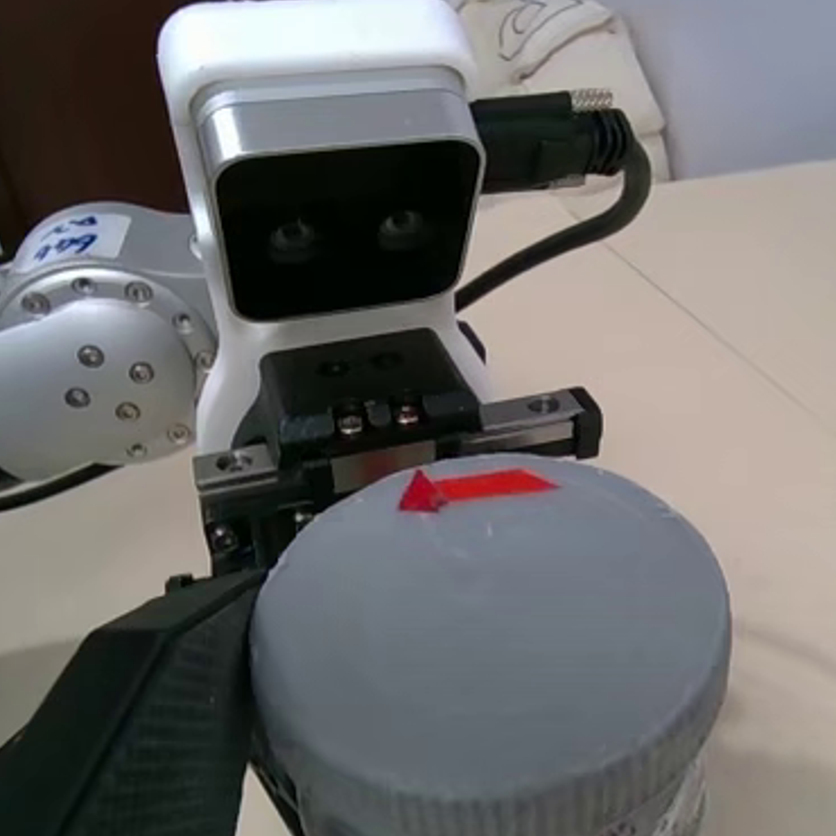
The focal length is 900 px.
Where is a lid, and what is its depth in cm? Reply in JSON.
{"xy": [489, 672], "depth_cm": 8.4}
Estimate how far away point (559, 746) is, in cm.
7.8
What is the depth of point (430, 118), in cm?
13.5
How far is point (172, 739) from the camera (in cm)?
7.2
